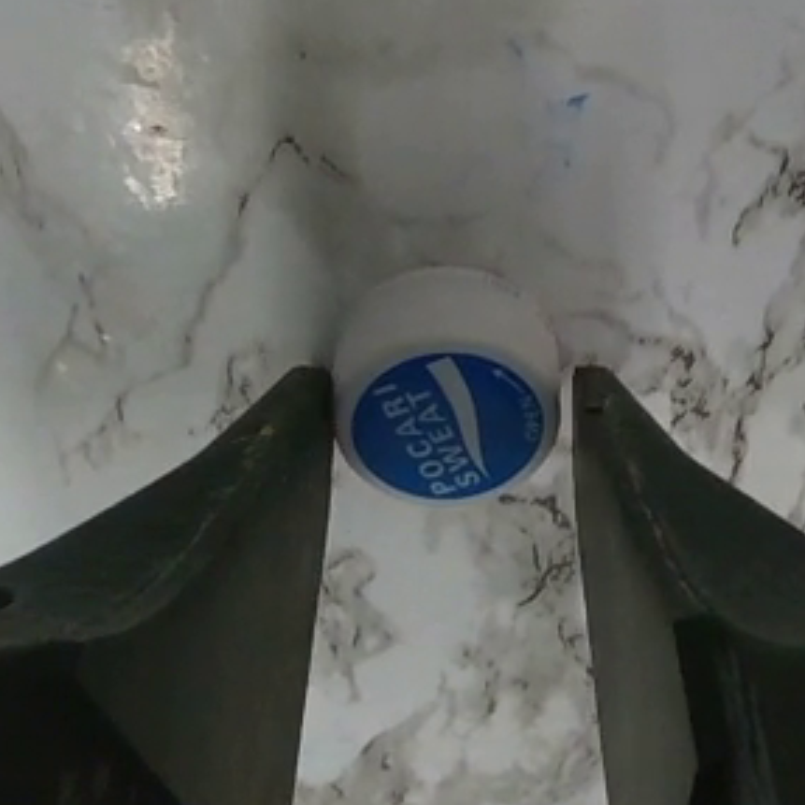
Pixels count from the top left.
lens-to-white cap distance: 132 millimeters
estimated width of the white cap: 27 millimeters
